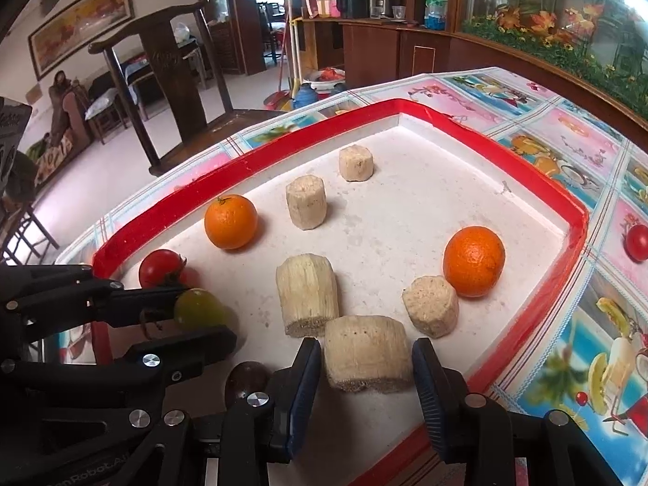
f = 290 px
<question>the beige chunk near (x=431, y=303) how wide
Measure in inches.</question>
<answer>About 0.9 in</answer>
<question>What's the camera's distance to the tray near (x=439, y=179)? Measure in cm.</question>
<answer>About 20.4 cm</answer>
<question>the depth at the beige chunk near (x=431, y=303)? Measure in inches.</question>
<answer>About 4.7 in</answer>
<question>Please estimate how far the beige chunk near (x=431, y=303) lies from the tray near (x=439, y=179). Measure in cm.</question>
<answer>About 12.1 cm</answer>
